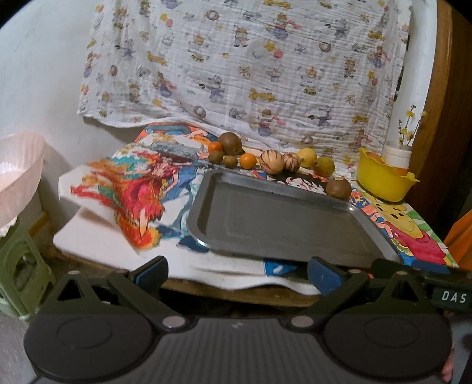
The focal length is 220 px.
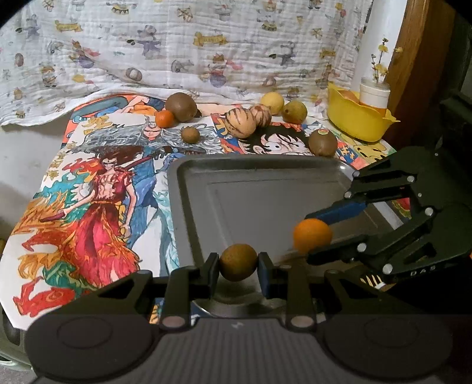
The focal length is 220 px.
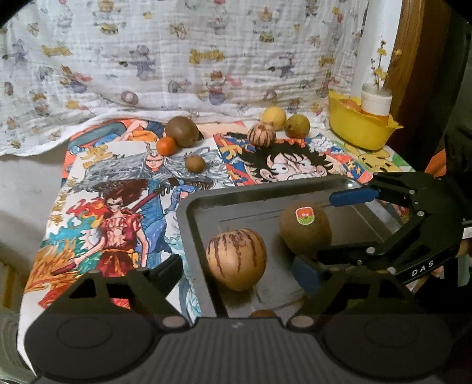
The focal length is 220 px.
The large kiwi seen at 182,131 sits 0.344 m from the camera.
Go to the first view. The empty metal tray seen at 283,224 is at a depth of 0.299 m.
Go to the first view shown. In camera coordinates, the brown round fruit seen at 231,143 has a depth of 0.488 m.
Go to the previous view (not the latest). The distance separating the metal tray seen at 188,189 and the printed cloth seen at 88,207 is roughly 0.116 m.
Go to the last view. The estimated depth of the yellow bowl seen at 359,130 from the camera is 0.444 m.
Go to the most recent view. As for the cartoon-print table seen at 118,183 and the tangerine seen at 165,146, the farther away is the tangerine.
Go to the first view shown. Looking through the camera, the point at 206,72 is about 0.497 m away.
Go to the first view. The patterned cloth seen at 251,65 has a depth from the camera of 0.483 m.
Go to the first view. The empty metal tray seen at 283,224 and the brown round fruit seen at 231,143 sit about 0.264 m from each other.
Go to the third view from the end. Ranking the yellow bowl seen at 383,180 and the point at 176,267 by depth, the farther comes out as the yellow bowl seen at 383,180.
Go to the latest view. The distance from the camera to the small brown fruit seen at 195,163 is 0.310 m.
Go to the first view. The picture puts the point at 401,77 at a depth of 0.478 m.
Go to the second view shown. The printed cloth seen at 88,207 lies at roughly 0.189 m from the camera.
